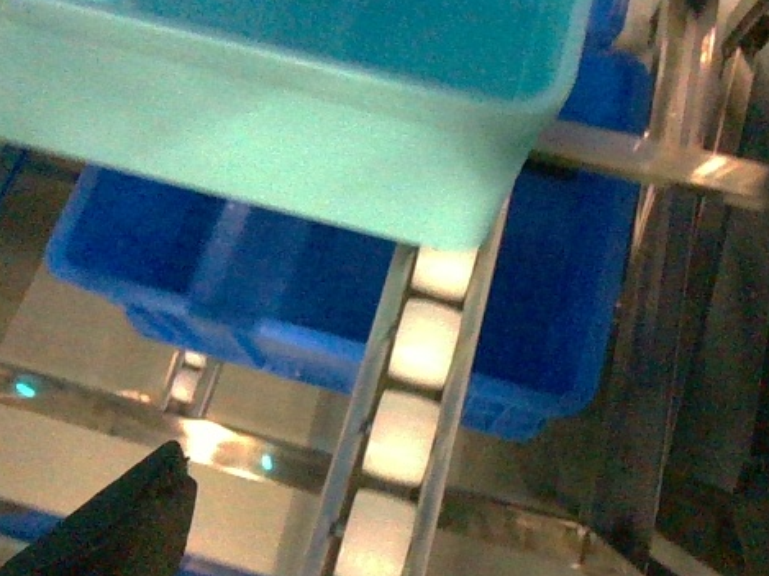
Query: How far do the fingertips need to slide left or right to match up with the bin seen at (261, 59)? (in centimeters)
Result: 4.0 centimeters left
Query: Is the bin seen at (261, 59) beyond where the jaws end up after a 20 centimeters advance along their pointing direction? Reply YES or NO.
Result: NO
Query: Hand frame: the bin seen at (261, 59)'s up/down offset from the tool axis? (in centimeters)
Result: 4.8 centimeters up
